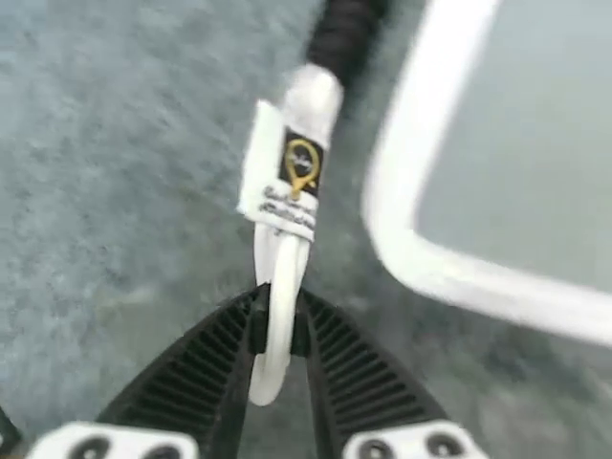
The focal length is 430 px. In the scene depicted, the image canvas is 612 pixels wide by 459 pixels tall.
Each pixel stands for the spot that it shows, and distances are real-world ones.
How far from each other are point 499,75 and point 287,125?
2.74 inches

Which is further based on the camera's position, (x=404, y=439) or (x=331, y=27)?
(x=331, y=27)

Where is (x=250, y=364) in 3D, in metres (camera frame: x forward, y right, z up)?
(0.112, -0.017, -0.035)

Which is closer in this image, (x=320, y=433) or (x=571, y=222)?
(x=320, y=433)

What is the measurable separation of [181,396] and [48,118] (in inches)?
3.81

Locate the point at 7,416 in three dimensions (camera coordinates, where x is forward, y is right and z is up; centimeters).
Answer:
(14.6, -10.5, -6.4)

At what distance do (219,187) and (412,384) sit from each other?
0.08 metres

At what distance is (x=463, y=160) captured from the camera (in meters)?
0.13

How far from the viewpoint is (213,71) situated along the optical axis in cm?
12.9

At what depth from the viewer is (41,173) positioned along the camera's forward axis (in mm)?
134

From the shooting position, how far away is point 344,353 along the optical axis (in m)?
0.10

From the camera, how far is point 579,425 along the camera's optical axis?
0.15 meters

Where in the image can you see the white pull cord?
[288, 172]

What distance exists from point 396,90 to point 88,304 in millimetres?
119

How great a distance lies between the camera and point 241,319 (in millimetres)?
115

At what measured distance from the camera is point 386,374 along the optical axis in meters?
0.10

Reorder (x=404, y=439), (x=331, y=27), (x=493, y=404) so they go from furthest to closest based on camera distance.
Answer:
(x=493, y=404) > (x=331, y=27) > (x=404, y=439)

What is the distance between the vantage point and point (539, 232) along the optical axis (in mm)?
138
